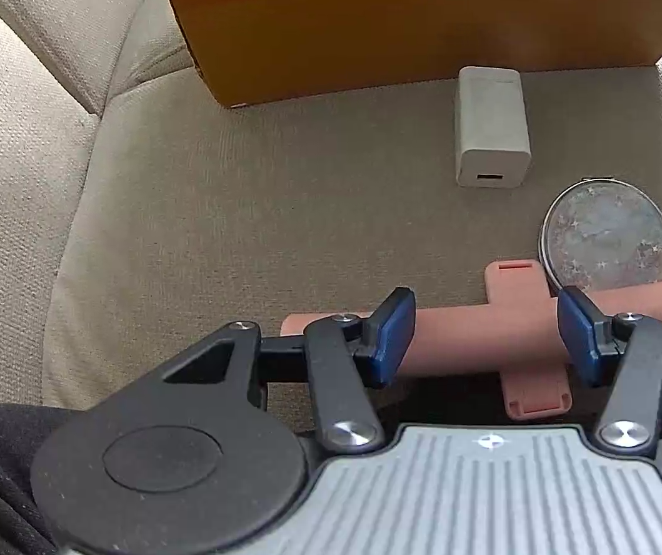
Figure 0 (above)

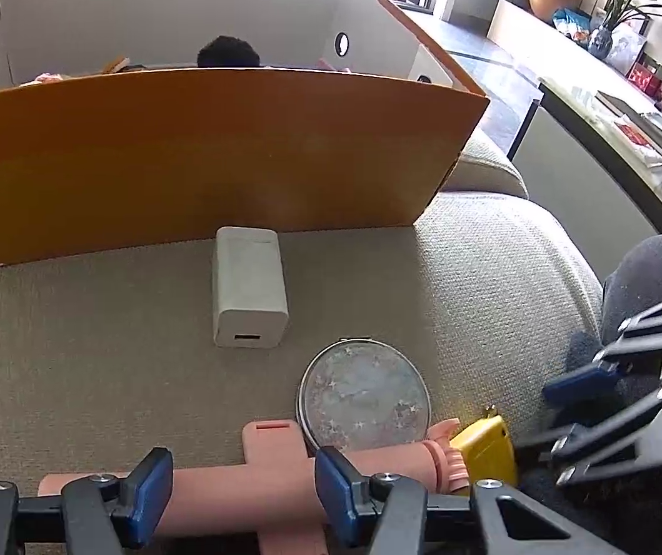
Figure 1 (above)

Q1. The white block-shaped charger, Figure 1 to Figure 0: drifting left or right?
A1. Right

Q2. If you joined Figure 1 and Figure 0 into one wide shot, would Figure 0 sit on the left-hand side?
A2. Yes

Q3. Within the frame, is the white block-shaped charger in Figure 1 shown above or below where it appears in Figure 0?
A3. Below

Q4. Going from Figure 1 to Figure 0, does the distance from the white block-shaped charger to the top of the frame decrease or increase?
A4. Decrease

